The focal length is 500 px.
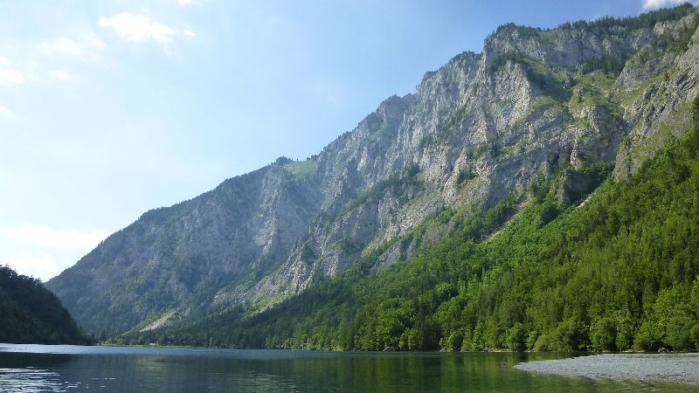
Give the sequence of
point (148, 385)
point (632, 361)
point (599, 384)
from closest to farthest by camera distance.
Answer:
point (599, 384), point (148, 385), point (632, 361)

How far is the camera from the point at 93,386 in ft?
186

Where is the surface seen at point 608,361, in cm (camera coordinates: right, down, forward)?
(3976, 2528, 7638)

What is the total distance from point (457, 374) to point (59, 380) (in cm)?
5164

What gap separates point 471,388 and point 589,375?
1782cm

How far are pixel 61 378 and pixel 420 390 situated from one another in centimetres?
4867

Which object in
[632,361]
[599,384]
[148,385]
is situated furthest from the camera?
[632,361]

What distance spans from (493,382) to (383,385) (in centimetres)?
1209

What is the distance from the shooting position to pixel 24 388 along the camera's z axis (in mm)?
53062

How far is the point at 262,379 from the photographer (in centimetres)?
6581

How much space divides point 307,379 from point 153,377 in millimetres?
22919

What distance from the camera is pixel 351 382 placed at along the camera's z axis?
60.1 metres

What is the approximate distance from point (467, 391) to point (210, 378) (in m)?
37.3

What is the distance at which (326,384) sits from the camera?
189ft

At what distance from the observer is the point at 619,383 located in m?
49.6

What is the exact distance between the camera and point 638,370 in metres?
59.8

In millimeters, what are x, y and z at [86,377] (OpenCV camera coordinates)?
(-36243, 25026, 68688)

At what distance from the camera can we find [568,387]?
158 ft

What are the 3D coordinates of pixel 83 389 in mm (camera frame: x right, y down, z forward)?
(-28237, 20541, 52812)

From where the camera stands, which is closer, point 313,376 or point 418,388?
point 418,388

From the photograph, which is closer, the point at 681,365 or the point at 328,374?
the point at 681,365

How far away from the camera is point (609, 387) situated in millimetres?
47125
